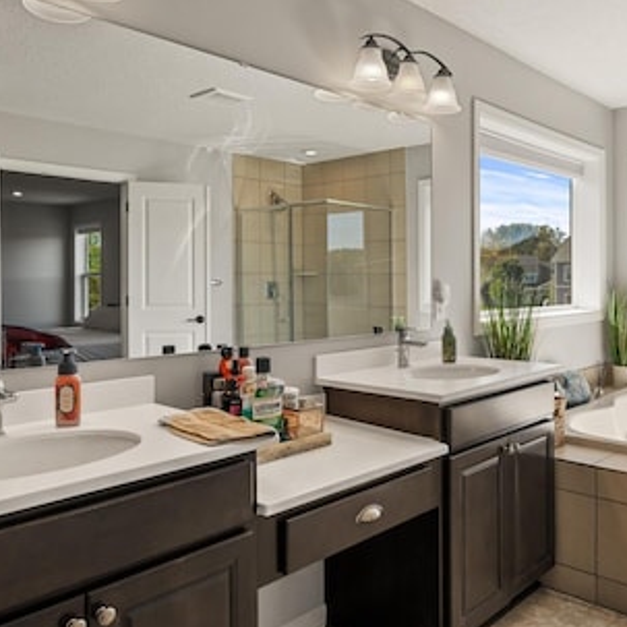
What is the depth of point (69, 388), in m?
1.546
